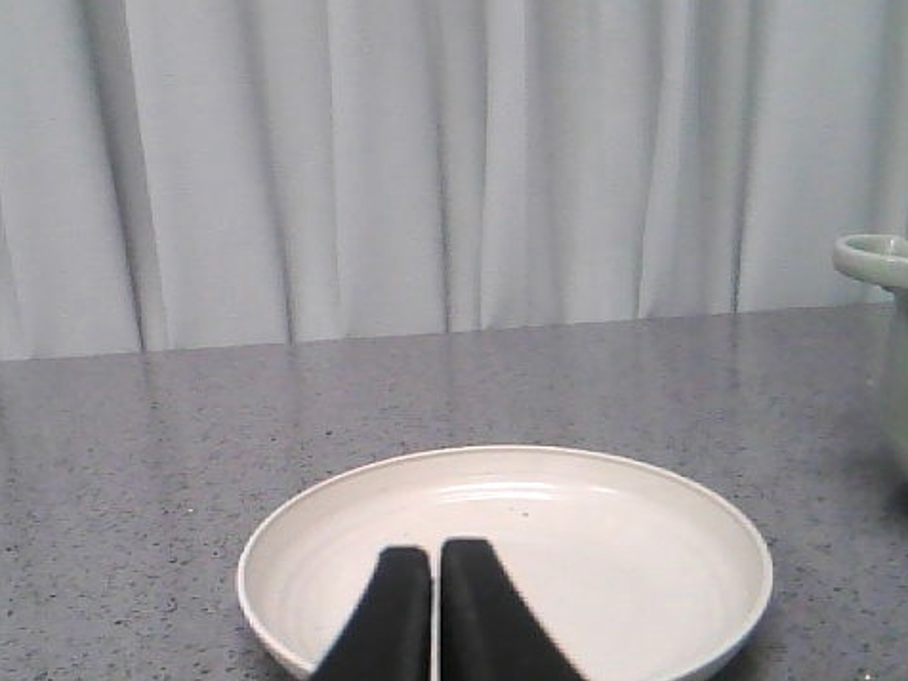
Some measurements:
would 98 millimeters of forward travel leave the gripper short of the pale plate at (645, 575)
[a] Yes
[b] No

[a]

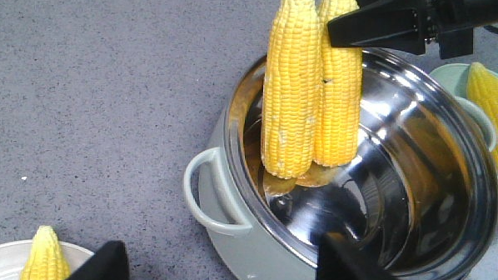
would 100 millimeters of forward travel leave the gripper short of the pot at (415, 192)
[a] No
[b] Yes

[b]

